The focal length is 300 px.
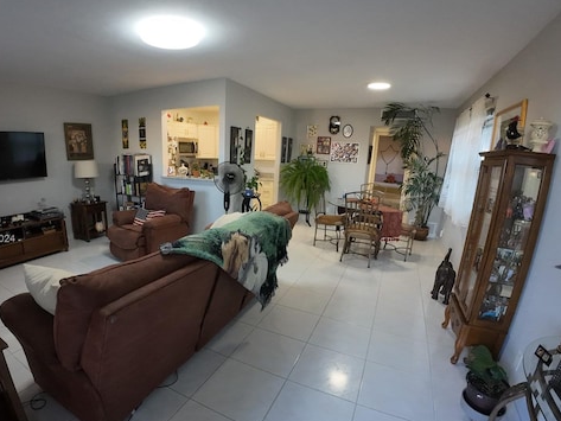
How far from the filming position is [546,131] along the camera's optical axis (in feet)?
6.64

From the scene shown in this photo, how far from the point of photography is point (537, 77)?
241 centimetres

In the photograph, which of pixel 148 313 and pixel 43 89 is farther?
pixel 43 89

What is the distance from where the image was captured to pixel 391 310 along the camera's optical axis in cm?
296

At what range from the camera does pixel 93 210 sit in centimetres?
442

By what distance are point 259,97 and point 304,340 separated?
12.3ft

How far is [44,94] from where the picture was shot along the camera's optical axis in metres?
4.01

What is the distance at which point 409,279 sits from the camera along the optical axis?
3.78 m

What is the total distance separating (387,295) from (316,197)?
299 centimetres

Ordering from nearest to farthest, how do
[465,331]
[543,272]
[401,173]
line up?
[543,272] → [465,331] → [401,173]

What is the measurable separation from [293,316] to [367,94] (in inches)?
137

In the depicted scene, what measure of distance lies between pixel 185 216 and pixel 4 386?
119 inches

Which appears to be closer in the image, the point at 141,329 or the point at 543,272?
the point at 141,329

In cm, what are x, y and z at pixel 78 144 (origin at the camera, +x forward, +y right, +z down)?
(452, -317, -103)

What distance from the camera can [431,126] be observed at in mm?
5834

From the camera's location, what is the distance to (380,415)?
1.70 m

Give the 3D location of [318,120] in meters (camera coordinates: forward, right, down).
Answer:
(6.49, 0.70, -1.77)

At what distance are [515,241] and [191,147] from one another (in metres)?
4.70

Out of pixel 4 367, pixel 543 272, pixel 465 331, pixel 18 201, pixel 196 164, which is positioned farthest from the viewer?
pixel 196 164

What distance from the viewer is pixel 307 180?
5852 millimetres

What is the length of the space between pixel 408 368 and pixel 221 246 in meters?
1.58

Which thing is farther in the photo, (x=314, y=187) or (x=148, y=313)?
(x=314, y=187)

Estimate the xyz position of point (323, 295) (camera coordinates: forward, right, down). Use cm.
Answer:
(313, 42, 89)
